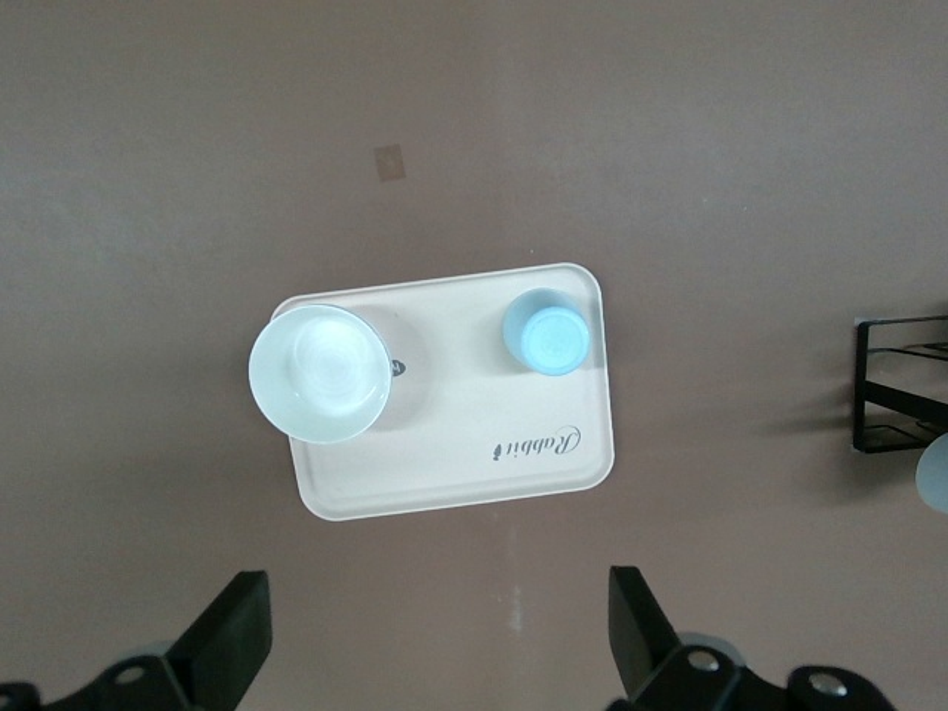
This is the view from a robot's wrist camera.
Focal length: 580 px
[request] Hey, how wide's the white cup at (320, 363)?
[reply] 0.119 meters.
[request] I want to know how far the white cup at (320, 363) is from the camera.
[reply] 0.518 meters.
